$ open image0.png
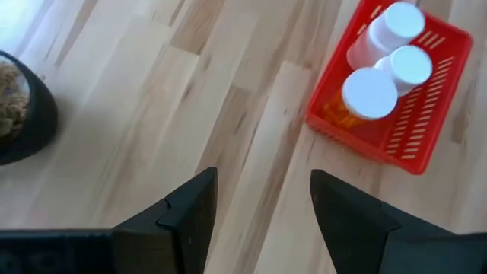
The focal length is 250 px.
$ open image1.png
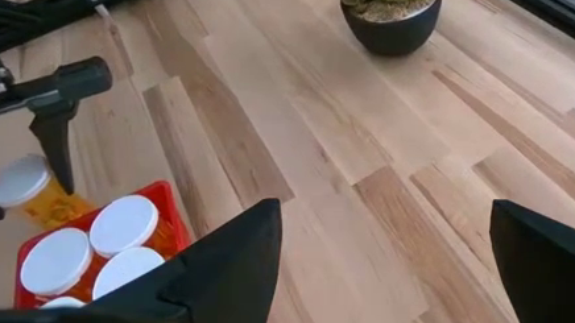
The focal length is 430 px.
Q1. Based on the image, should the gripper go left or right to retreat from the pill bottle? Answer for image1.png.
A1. right

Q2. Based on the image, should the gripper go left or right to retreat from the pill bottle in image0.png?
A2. left

